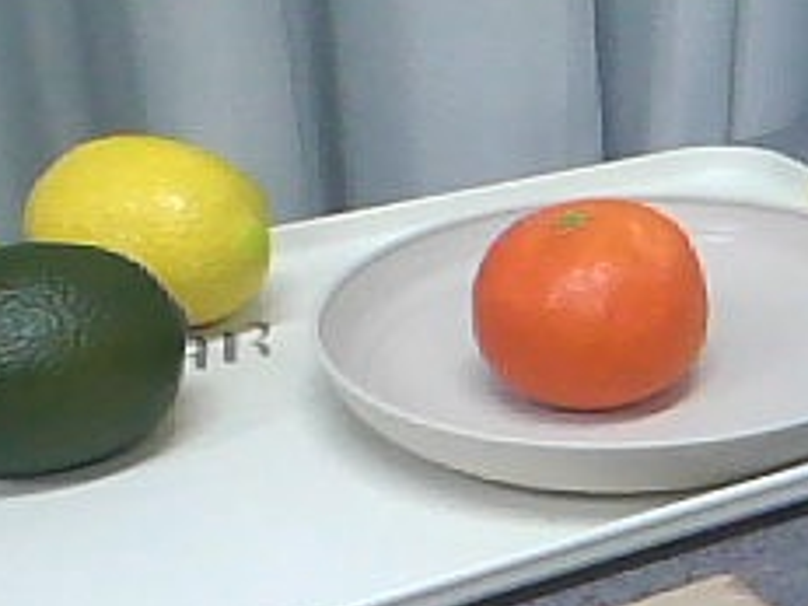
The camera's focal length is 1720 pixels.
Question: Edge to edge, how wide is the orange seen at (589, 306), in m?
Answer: 0.068m

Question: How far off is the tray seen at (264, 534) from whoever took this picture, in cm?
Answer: 45.5cm

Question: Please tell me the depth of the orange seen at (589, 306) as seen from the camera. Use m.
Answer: 0.483m

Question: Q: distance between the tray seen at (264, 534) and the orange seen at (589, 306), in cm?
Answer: 11.0cm

